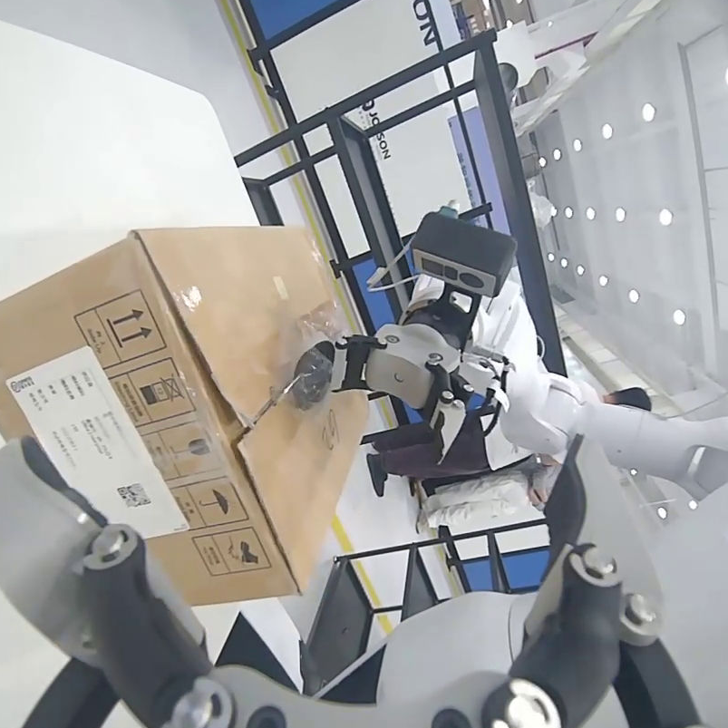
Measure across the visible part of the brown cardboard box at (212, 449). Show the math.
Physical span: about 23.0 cm
Opposite edges: (107, 249), (288, 593)
Span in pixels = sqrt((288 - 107)^2 + (593 - 249)^2) = 389 px
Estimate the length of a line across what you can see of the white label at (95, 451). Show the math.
Physical span: about 12.6 cm
Opposite edges: (46, 361), (143, 536)
Span in pixels = sqrt((143 - 46)^2 + (536 - 361)^2) = 200 px
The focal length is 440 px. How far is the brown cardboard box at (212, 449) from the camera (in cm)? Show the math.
Distance = focal length * physical span / span in pixels = 440 * 23.0 / 389 = 26.0 cm
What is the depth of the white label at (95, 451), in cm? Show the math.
Distance = focal length * physical span / span in pixels = 440 * 12.6 / 200 = 27.7 cm
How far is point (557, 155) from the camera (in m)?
5.391
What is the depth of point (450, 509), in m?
3.550
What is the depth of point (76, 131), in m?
0.403
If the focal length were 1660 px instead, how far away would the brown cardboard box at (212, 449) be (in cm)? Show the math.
Distance = focal length * physical span / span in pixels = 1660 * 23.0 / 389 = 98.1 cm
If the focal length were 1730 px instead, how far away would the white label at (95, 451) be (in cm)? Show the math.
Distance = focal length * physical span / span in pixels = 1730 * 12.6 / 200 = 109.0 cm
